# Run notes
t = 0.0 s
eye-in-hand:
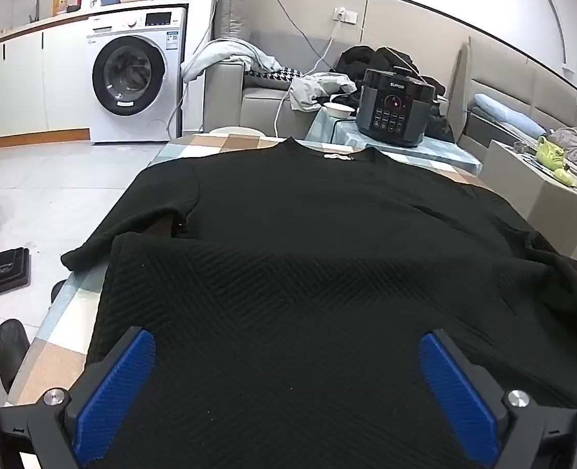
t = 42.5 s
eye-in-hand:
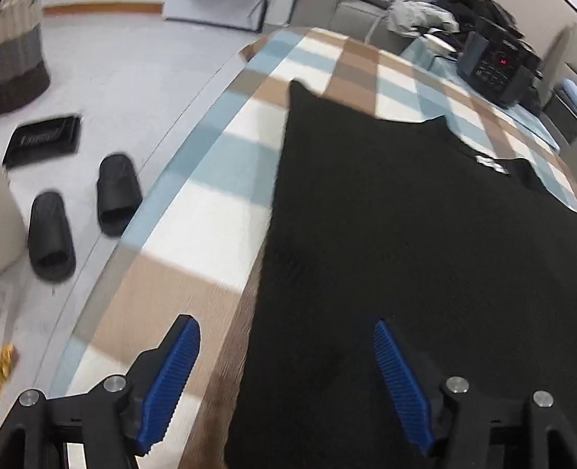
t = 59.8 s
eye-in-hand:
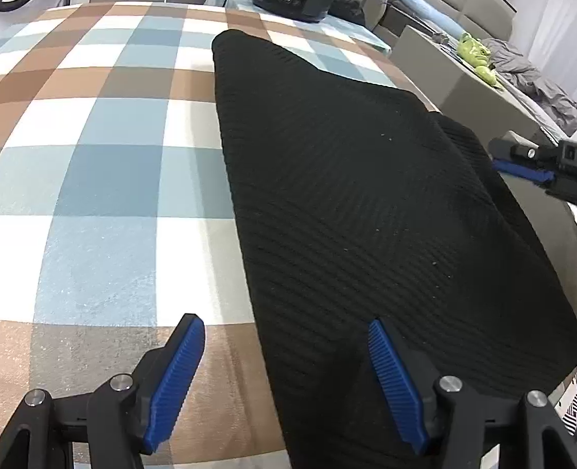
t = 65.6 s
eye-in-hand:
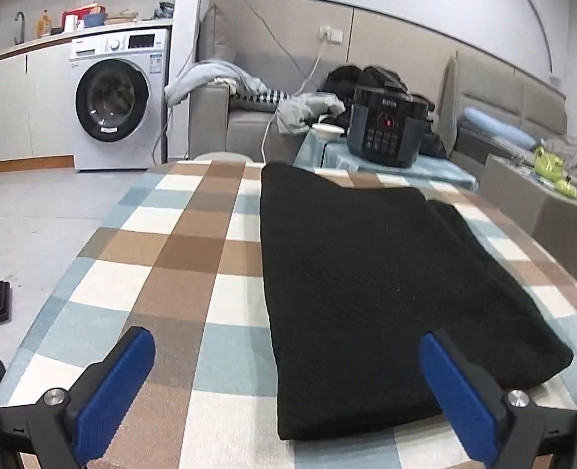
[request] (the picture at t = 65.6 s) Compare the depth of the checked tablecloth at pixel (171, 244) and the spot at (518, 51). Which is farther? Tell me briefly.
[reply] the spot at (518, 51)
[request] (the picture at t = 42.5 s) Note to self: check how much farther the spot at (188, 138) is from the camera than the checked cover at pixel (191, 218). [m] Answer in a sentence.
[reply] I'd say 0.05 metres.
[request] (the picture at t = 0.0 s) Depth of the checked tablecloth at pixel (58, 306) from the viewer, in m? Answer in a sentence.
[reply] I'd estimate 0.28 metres.
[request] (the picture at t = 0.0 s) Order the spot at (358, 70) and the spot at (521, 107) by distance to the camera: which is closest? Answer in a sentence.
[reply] That's the spot at (358, 70).
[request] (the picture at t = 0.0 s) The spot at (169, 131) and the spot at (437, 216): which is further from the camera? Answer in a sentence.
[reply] The spot at (169, 131) is the more distant one.
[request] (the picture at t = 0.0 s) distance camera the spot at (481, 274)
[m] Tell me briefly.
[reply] Roughly 0.36 metres from the viewpoint.
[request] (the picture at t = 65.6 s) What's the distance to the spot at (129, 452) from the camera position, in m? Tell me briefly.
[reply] Estimated at 0.13 metres.
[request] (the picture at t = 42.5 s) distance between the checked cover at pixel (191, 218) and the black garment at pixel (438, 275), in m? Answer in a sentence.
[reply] They're about 0.18 metres apart.
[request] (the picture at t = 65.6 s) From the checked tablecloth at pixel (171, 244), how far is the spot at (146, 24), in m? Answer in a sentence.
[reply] My estimate is 1.86 metres.
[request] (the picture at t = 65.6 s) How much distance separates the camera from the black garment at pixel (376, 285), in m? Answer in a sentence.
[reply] I'd estimate 0.27 metres.
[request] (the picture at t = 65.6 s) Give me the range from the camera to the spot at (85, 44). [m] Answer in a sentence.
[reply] The camera is 1.42 metres from the spot at (85, 44).
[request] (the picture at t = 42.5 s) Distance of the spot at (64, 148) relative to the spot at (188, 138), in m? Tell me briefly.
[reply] Looks like 0.86 metres.
